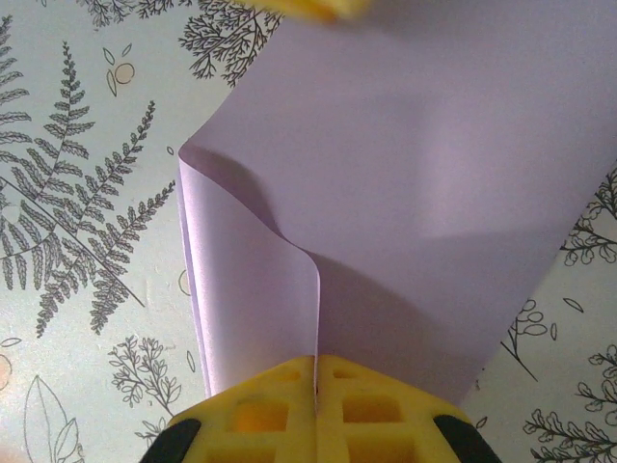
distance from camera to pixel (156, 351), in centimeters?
About 10.4 centimeters
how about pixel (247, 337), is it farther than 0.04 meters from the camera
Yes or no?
Yes
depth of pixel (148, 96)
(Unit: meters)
About 0.119 meters
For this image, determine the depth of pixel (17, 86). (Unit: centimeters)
About 12.9 centimeters
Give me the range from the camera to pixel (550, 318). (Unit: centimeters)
About 9.0 centimeters
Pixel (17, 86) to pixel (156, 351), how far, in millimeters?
About 105 millimeters
